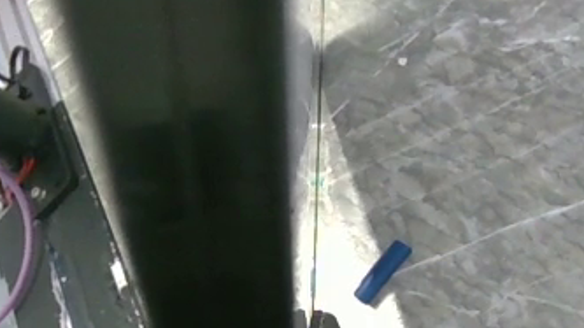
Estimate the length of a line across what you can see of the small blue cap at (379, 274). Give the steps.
Real span ≈ 4.1 cm
Opposite edges: (360, 300), (404, 243)
Span in pixels = √((404 - 360)² + (300 - 243)²) = 72 px
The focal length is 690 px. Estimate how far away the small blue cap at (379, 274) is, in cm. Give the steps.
Distance from the camera = focal length × real span / span in pixels = 690 × 4.1 / 72 = 39.3 cm
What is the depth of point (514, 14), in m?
0.407
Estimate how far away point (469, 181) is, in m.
0.388
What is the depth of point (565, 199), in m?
0.353
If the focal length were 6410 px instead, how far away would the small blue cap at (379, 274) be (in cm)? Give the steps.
Distance from the camera = focal length × real span / span in pixels = 6410 × 4.1 / 72 = 365.0 cm
